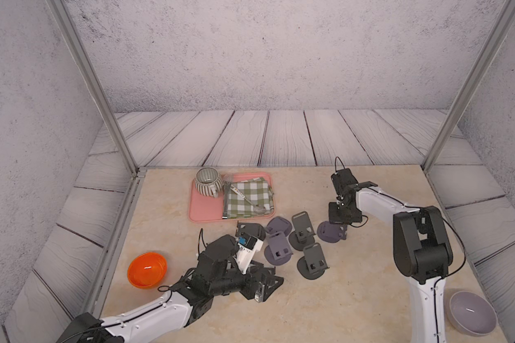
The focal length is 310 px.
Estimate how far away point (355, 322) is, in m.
0.85
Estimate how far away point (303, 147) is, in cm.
120.6
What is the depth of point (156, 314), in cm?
54.1
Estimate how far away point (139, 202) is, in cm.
114.2
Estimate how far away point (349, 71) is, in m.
0.98
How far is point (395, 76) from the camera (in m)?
0.99
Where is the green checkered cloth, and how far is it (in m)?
(258, 191), 1.144 m
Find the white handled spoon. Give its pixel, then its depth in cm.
(261, 209), 107.8 cm
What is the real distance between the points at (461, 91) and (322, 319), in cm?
84.8
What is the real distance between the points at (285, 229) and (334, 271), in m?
0.20
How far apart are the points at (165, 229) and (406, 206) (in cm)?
75.8
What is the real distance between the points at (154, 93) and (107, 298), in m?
0.66
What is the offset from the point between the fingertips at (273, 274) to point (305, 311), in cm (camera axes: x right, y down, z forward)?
9.4, 11.9, 5.6
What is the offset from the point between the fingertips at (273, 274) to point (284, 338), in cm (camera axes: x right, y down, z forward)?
3.1, 17.4, 1.0
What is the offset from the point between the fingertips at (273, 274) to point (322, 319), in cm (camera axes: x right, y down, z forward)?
13.9, 13.7, 4.0
